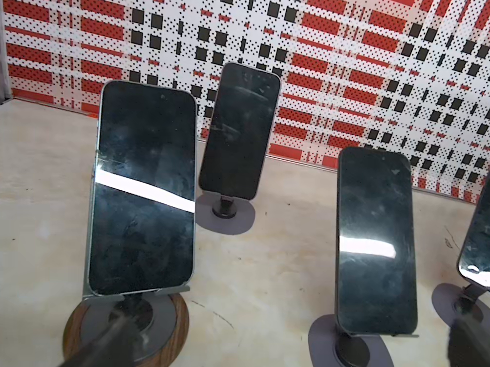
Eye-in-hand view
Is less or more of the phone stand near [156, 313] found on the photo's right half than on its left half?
Less
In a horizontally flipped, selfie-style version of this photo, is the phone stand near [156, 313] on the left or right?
Right
